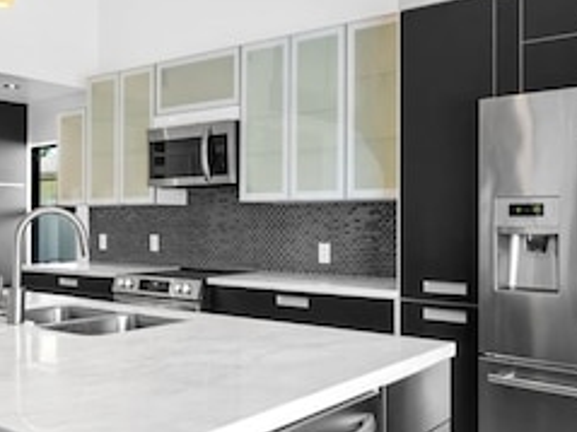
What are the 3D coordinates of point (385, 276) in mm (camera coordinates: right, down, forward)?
(561, 355, 4200)

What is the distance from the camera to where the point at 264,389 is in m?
1.39

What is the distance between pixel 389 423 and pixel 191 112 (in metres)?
3.48

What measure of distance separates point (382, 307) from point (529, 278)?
85 centimetres

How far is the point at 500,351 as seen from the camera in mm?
2916

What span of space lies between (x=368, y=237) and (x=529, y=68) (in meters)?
1.58

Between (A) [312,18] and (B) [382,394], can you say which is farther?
(A) [312,18]

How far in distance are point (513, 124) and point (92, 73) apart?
12.3 ft

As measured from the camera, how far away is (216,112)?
465 cm

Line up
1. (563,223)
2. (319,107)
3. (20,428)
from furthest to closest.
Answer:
(319,107), (563,223), (20,428)

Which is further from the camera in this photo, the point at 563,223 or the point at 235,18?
the point at 235,18

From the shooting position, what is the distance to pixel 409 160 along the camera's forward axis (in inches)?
133

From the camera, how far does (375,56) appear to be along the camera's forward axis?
387cm

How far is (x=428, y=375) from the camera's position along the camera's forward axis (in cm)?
184

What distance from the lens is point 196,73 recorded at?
4.76 meters

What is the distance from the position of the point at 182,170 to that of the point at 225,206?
0.47m

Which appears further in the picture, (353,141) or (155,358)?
(353,141)

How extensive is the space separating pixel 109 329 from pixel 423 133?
1706 mm

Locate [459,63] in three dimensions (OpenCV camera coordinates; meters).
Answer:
(0.76, -0.68, 3.19)

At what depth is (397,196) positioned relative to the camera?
3591mm

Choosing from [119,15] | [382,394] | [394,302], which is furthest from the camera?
[119,15]

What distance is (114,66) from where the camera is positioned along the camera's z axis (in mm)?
5577

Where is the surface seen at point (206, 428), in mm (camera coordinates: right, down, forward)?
(-133, 338, 1116)
